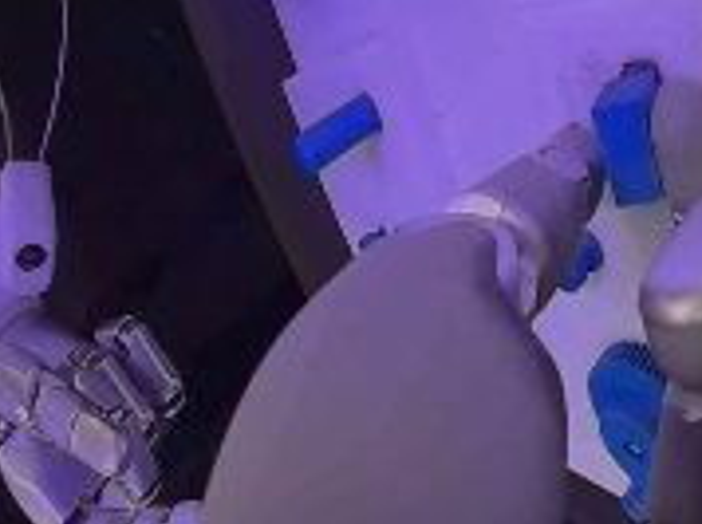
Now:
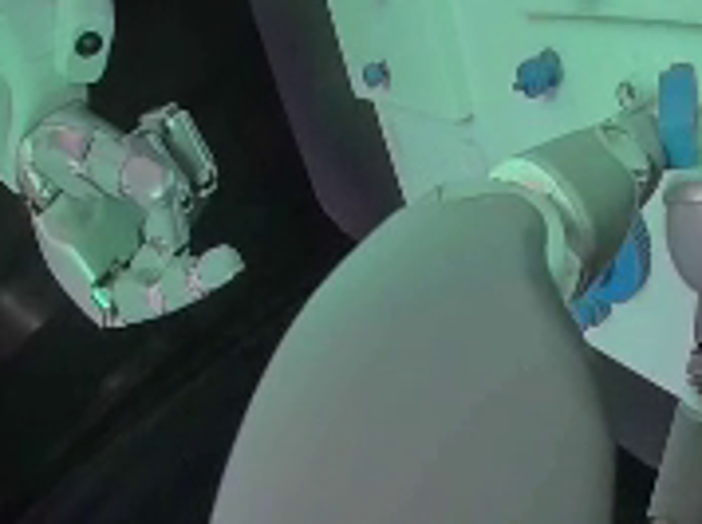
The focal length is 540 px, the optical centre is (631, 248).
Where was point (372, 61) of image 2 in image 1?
[370, 230]
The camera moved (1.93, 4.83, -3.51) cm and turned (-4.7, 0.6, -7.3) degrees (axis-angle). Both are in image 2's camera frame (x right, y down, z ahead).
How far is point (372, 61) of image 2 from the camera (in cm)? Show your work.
Match in image 1: (370, 230)
Lens distortion: too large to triangulate
Depth by eye ≈ 31.4 cm
